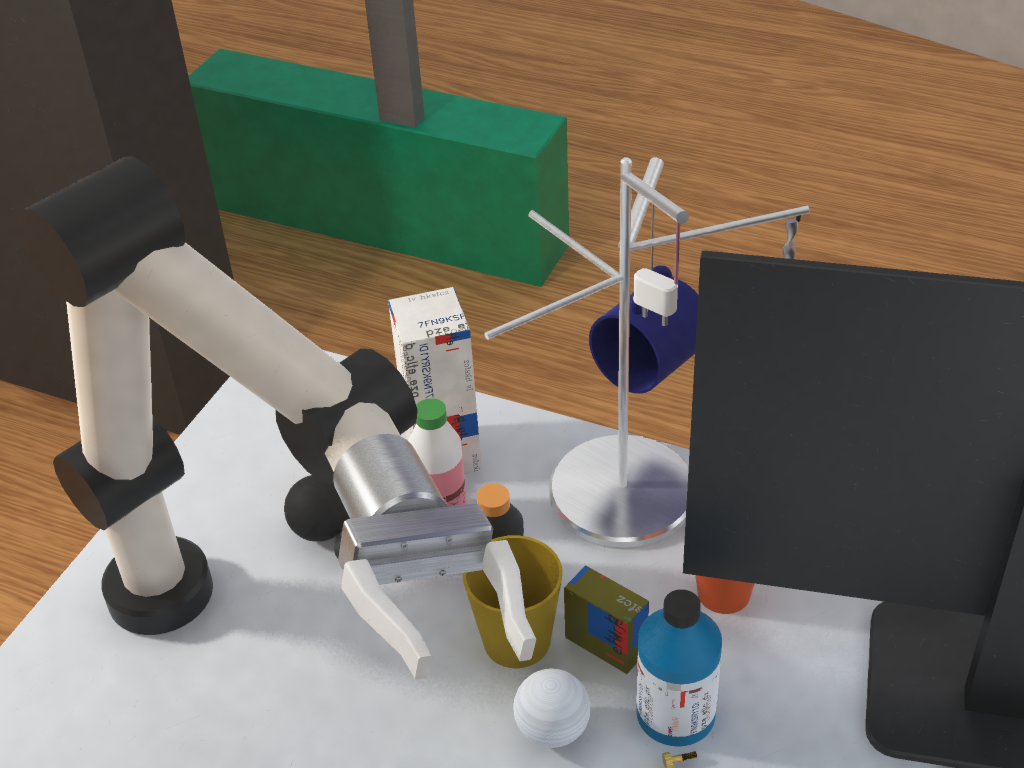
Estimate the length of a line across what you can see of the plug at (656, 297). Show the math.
True size ≈ 3.7 cm
Endpoints: (634, 287), (676, 306)
Size in the image = √((676 − 634)² + (306 − 287)²) = 46 px
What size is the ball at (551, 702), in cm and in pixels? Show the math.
True size ≈ 6.5 cm
Endpoints: (551, 669), (551, 747)
Size in the image = 747 − 669 = 78 px
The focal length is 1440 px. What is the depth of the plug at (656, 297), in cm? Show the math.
Distance = focal length × true size / size in the image = 1440 × 3.7 / 46 = 115.8 cm
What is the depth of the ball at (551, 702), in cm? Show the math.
Distance = focal length × true size / size in the image = 1440 × 6.5 / 78 = 120.0 cm
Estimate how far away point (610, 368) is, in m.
1.44
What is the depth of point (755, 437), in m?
1.12
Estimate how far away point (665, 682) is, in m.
1.19
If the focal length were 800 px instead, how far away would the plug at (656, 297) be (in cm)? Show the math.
Distance = focal length × true size / size in the image = 800 × 3.7 / 46 = 64.3 cm
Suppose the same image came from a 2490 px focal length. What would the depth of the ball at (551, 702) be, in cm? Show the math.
Distance = focal length × true size / size in the image = 2490 × 6.5 / 78 = 207.5 cm
